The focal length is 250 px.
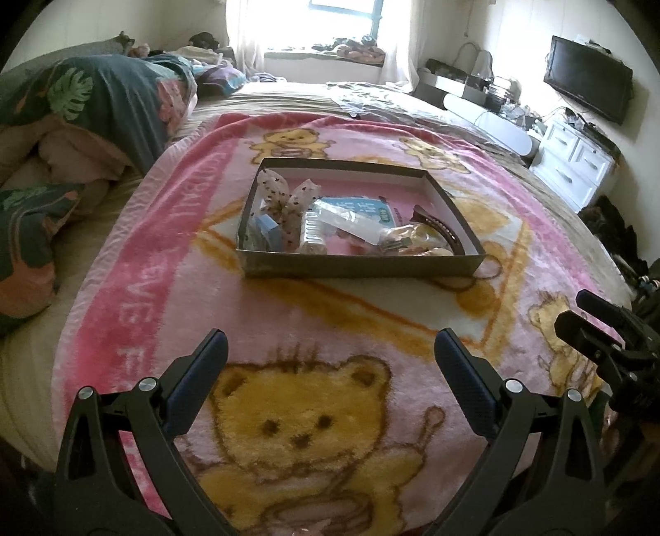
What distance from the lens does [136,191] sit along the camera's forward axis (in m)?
0.335

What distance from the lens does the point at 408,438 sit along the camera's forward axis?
0.160 meters

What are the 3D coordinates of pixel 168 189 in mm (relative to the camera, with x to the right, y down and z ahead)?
(-290, -132, 378)

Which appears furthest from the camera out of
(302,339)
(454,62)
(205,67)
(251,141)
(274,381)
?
(454,62)

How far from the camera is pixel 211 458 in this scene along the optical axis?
136 millimetres

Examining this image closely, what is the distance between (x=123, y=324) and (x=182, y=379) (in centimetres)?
21.6

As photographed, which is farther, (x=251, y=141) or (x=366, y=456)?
(x=251, y=141)

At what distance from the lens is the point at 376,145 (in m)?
0.590

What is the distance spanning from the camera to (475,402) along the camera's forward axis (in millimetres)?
68

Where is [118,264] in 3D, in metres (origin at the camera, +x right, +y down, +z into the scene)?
(-0.283, 0.002, 0.255)

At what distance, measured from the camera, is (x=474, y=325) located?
0.248m

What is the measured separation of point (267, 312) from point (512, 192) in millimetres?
681

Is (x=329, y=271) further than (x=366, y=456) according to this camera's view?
Yes

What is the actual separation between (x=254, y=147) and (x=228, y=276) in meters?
0.371

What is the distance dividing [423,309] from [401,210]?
185 millimetres

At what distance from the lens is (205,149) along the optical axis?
48.5cm

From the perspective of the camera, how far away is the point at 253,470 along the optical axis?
135 mm

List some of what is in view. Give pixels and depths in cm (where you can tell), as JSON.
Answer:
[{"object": "brown hair clip", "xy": [441, 224], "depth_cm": 31.4}, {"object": "shallow dark cardboard box", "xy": [363, 266], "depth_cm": 26.8}, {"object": "wall TV", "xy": [585, 90]}, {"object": "blue card", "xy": [363, 205], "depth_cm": 37.8}, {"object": "spotted bow", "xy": [285, 198], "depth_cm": 31.1}, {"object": "rumpled leaf-print duvet", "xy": [83, 107]}]
